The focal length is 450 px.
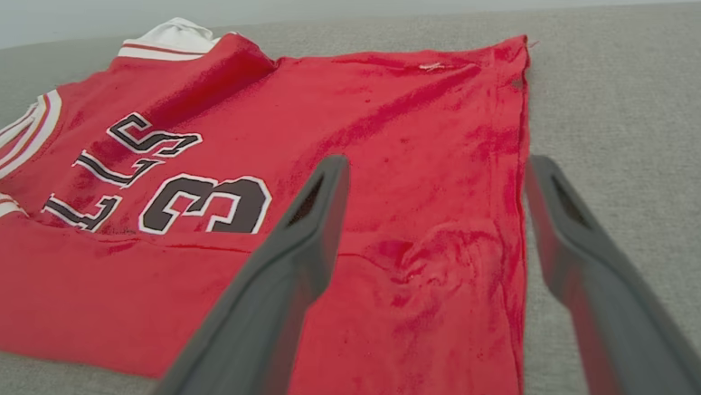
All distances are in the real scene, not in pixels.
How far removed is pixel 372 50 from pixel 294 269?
32.3 cm

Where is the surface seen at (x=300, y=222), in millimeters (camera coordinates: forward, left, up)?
(89, 9, -4)

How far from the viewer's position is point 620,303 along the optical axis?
6.3cm

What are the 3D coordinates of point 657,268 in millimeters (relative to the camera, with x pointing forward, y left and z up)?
(186, -140, -34)

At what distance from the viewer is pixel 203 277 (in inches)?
9.57

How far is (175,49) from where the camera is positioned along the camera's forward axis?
1.294 ft

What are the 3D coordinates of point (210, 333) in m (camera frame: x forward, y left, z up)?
(0.071, 0.020, -0.019)

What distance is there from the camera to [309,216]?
0.296ft

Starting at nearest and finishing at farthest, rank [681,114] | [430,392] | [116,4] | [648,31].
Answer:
[430,392] < [681,114] < [648,31] < [116,4]

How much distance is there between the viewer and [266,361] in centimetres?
6.9

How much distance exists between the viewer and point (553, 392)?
172 millimetres

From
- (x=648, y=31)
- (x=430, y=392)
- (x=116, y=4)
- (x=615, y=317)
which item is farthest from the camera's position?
(x=116, y=4)

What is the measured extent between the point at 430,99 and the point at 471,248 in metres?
0.12

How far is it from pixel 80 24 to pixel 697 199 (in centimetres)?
90.7

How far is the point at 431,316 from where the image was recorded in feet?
0.64

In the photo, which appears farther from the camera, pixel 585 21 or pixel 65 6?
pixel 65 6

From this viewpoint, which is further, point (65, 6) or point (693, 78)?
point (65, 6)

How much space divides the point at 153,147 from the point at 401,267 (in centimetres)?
21.2

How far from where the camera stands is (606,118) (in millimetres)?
249

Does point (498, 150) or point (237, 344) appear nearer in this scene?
point (237, 344)

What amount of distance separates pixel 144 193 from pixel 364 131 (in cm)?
14.1

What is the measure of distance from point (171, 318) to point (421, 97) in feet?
0.62

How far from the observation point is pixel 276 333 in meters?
0.07
